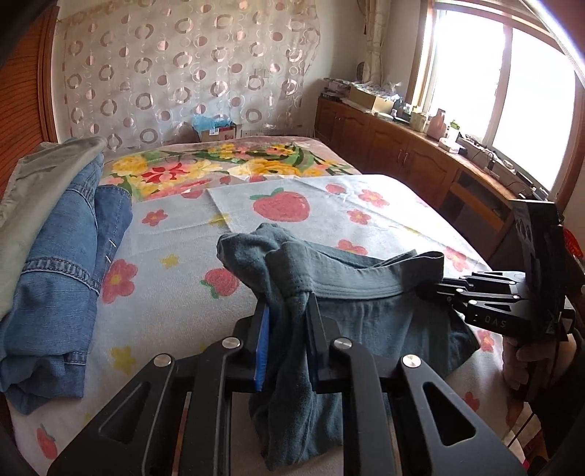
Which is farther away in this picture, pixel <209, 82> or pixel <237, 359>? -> Pixel <209, 82>.
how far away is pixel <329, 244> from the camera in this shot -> Roughly 25.1 centimetres.
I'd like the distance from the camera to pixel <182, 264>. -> Roughly 20.7 centimetres.
